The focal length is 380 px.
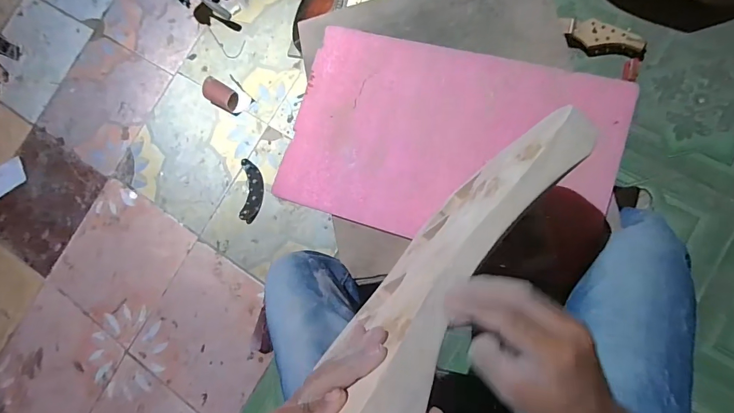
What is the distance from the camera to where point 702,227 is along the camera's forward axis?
3.042ft

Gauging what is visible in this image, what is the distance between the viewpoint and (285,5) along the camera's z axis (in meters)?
1.18

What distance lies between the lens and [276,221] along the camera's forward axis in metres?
1.12

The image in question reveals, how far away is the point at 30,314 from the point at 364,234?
1.26 meters

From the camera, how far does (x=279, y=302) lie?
0.56m

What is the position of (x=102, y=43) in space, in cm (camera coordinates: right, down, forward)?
(-91.4, -56.2, 132.2)

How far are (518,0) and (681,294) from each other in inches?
19.98

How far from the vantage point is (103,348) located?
1166 mm

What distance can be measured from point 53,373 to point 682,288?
1586mm

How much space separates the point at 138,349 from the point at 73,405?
271 mm

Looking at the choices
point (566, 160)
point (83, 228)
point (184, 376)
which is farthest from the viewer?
point (83, 228)

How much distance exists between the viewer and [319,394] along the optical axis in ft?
0.81

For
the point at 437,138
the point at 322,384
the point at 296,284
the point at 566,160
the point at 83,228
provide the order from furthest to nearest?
the point at 83,228 > the point at 437,138 > the point at 296,284 > the point at 566,160 > the point at 322,384

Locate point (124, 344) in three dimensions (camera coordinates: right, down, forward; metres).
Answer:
(-0.738, 0.418, 1.161)

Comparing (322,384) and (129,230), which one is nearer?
(322,384)

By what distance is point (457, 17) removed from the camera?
68.1cm

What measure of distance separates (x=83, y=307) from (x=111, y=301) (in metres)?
0.09

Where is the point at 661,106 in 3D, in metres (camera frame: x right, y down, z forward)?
(0.747, -0.254, 0.971)

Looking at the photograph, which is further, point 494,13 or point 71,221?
point 71,221

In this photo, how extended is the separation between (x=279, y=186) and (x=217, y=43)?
79.8 centimetres

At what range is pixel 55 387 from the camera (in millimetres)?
1171

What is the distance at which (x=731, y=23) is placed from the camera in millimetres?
951
